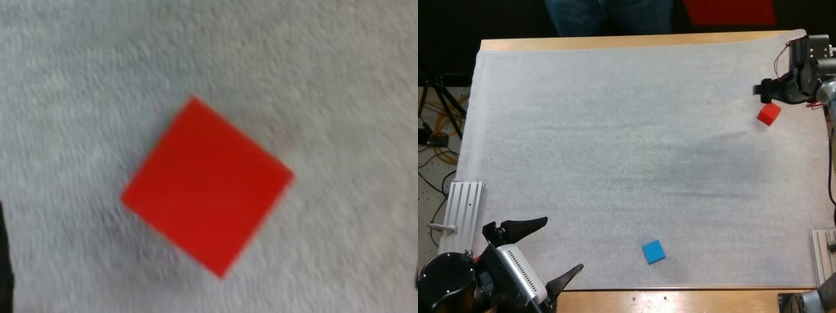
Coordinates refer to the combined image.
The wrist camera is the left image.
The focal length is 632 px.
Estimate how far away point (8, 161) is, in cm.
23.2
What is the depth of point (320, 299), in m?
0.231
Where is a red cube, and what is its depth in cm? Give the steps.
Pixel: (206, 185)
Endpoints: (155, 148), (259, 226)
Size in pixels = √((259 − 155)² + (226 − 148)²) = 130 px
Real size ≈ 4.0 cm
Distance from the camera = focal length × real size / size in pixels = 632 × 4.0 / 130 = 19.4 cm
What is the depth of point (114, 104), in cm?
23.3
